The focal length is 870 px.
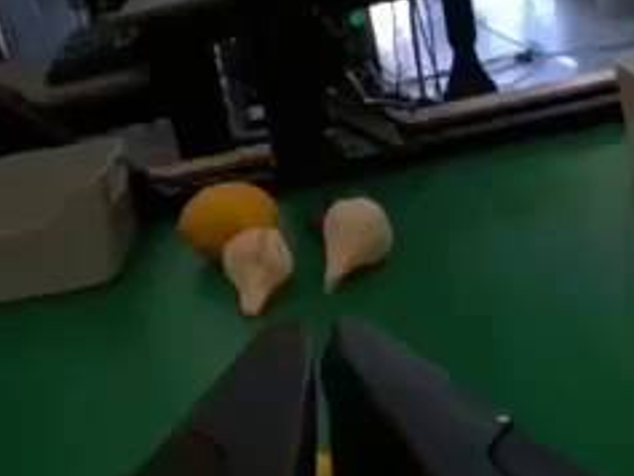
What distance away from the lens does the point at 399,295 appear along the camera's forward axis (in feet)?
1.763

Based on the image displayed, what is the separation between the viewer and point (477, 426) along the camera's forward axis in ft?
0.251

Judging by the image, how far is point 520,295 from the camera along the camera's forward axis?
1.672 feet

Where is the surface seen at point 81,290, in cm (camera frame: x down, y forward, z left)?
(3.9, 63.5, 17.5)

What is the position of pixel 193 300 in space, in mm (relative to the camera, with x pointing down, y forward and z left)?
(42, 583, 83)

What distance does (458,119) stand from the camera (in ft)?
2.623

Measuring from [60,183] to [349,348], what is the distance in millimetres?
690

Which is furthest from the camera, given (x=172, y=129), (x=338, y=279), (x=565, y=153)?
(x=172, y=129)

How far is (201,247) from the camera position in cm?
62.0

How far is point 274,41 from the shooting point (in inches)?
27.55

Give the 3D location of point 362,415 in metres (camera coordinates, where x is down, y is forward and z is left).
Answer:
(0.017, 0.085, -0.004)

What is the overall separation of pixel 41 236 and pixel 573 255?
0.359 metres

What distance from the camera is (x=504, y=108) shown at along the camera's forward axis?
793mm

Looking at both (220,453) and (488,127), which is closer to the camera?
(220,453)

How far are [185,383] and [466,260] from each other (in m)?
0.196

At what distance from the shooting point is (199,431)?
0.242 feet

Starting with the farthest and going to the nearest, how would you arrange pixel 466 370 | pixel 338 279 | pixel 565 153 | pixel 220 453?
pixel 565 153
pixel 338 279
pixel 466 370
pixel 220 453

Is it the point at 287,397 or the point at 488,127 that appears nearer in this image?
the point at 287,397

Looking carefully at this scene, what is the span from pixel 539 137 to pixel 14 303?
1.477 ft

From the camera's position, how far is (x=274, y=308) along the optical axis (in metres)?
0.548

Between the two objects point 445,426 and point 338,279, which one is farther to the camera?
point 338,279

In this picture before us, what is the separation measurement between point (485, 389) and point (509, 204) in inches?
9.13
